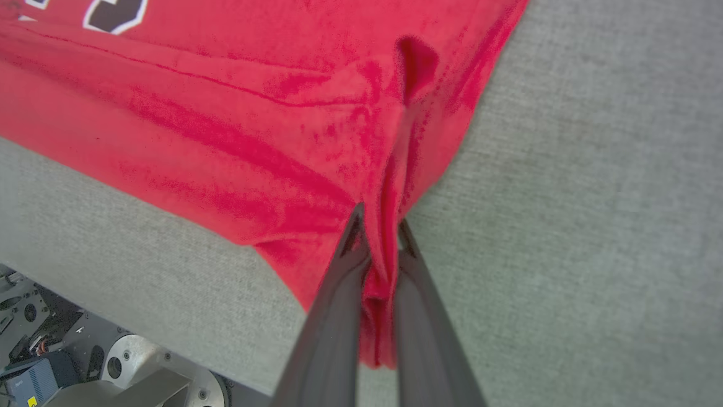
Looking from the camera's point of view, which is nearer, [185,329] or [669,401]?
[669,401]

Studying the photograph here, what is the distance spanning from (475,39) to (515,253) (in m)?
0.074

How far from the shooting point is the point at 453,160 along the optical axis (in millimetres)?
105

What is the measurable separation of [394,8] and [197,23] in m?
0.079

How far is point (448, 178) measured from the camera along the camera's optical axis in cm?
10.6

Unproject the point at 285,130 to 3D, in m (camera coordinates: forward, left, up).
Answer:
(0.112, 0.028, 0.027)

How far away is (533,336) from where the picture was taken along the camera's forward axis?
0.344 feet

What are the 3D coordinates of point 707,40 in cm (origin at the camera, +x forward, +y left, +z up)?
(8.6, -11.4, 5.4)

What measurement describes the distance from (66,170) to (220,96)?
9.6 cm

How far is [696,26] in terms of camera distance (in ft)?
0.285

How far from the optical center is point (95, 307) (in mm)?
158

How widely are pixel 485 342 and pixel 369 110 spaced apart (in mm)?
93

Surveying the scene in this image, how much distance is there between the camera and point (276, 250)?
121 millimetres

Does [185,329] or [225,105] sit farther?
[185,329]

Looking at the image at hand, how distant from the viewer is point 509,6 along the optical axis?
9.5 cm

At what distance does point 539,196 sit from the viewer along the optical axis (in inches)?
3.94

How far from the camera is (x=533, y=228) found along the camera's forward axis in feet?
0.333

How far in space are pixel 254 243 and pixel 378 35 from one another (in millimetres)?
91

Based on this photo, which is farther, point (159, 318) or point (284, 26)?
point (159, 318)

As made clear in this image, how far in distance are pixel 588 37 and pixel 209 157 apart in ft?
0.473

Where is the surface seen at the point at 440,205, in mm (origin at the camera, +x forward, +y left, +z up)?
(107, -28, -1)
